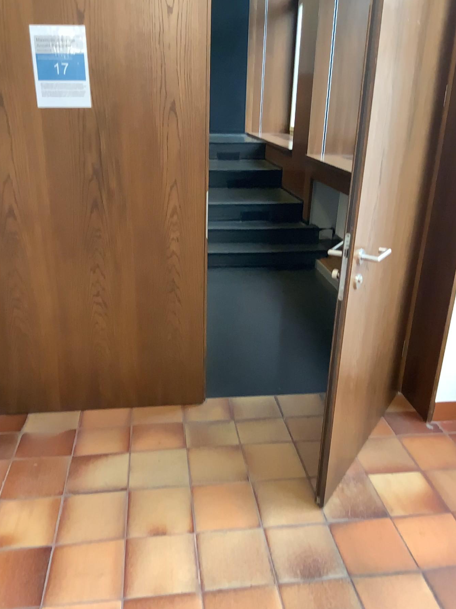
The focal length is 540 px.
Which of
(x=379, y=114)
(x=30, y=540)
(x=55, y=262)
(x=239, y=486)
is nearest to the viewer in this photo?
(x=379, y=114)

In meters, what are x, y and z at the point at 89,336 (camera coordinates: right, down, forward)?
(-0.67, 0.15, 2.60)

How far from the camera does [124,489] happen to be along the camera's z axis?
7.12ft

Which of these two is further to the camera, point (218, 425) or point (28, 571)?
point (218, 425)

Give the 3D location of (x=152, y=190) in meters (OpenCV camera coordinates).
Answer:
(-0.33, -0.50, 2.39)

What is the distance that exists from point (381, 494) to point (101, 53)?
2091 mm

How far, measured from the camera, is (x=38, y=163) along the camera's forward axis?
2275 millimetres

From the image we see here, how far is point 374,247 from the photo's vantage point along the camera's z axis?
196 centimetres

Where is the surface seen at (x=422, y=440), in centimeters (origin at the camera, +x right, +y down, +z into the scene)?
(91, 64, 255)

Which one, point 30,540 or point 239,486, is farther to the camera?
point 239,486

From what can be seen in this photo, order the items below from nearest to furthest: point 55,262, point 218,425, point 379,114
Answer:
point 379,114
point 55,262
point 218,425

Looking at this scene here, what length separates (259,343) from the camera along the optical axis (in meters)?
3.46

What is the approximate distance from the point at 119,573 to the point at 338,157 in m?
1.51

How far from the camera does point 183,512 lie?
206 centimetres

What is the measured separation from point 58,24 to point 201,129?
0.67 metres

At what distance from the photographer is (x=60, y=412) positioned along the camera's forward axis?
2686 mm

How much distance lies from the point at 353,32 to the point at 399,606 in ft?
5.70

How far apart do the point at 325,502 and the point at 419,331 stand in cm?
100

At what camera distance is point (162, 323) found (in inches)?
104

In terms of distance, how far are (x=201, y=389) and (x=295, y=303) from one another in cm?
146

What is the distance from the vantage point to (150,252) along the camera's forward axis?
8.18 ft

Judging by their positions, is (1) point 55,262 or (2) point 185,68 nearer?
(2) point 185,68

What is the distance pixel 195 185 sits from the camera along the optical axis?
2.41 m
